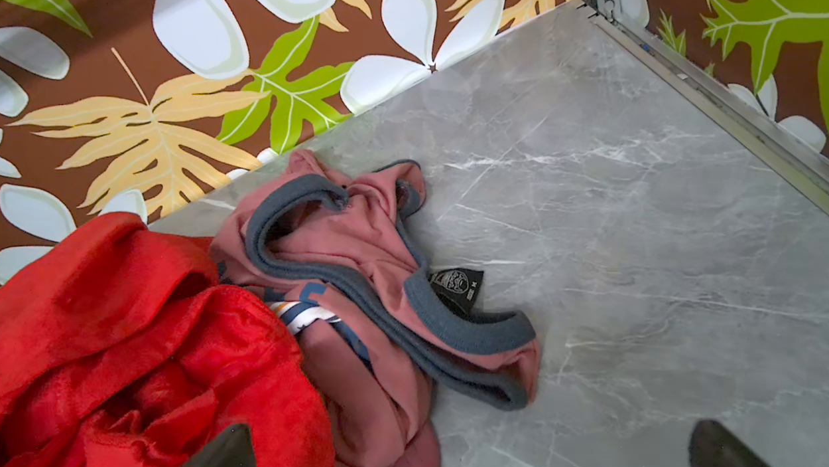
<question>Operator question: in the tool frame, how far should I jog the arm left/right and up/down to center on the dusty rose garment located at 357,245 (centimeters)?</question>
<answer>Go 7.5 cm to the left and 8.7 cm down.</answer>
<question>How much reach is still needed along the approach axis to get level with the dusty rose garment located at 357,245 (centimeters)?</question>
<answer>Roughly 20.7 cm.</answer>
